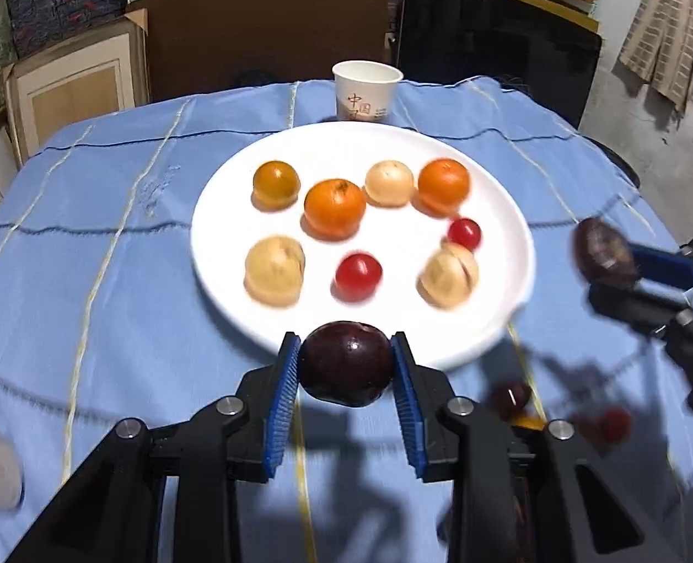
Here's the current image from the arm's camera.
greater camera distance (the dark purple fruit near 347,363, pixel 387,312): Pixel 387,312
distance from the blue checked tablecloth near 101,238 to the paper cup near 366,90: 28.8 centimetres
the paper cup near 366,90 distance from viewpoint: 29.3 centimetres
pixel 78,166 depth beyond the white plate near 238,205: 4.3 centimetres
